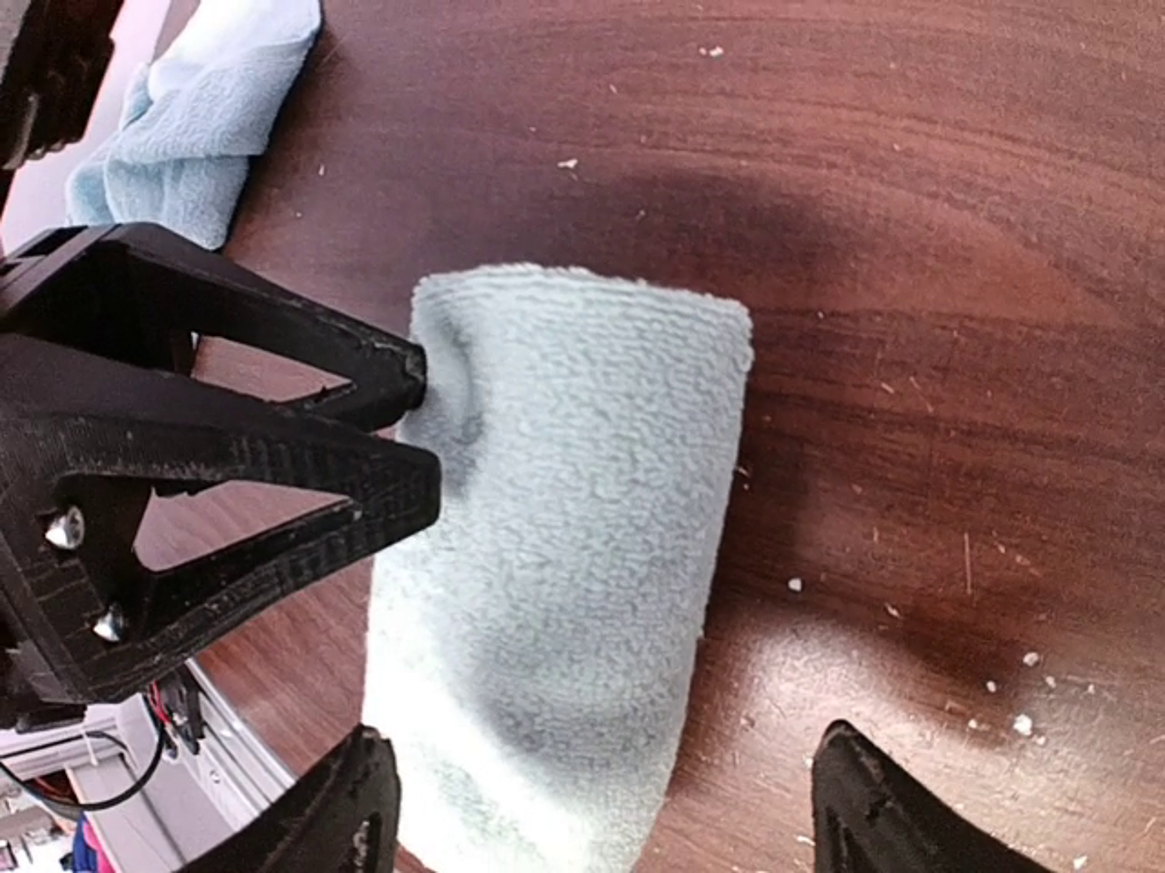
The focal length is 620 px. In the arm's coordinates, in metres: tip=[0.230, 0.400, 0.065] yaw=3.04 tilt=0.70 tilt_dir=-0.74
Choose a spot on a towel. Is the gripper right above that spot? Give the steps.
Towel: at (536, 626)
Going straight down, the gripper lands at: (668, 710)
Offset right in the image: about -0.021 m
Offset up in the image: about 0.018 m
Image right, in the arm's axes = (cos(yaw), sin(yaw)) = (cos(3.04), sin(3.04)) = (-0.995, 0.101)
Image up, in the arm's axes = (-sin(yaw), cos(yaw)) = (-0.101, -0.995)
Move = offset right * image right + offset up * image up = -0.021 * (-0.995, 0.101) + 0.018 * (-0.101, -0.995) = (0.019, -0.020) m
Target = tip + move = (0.230, 0.400) + (0.019, -0.020) = (0.249, 0.380) m
Distance to move = sqrt(0.019^2 + (-0.020)^2) = 0.028 m
Lined up (within 0.02 m)? 0.028 >= 0.02, so no
